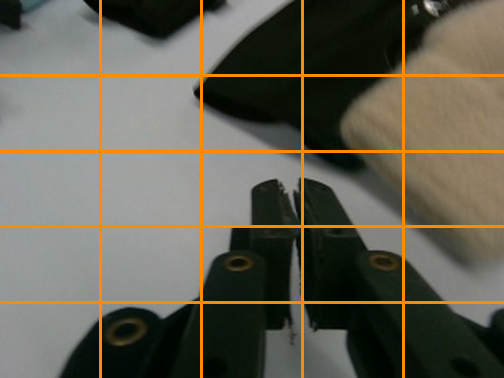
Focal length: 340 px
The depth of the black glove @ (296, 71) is 16.7 centimetres.
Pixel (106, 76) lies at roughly 20.9 centimetres from the camera.
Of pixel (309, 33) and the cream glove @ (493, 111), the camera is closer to the cream glove @ (493, 111).
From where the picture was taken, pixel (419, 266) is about 12.3 centimetres away.
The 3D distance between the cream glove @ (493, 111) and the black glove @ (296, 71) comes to 8.5 centimetres.
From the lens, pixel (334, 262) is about 7.5 centimetres away.
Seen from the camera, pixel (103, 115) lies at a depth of 19.3 centimetres.
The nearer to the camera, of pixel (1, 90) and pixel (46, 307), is pixel (46, 307).
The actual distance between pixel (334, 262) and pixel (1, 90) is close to 24.2 centimetres.
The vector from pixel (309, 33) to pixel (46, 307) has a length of 18.2 centimetres.
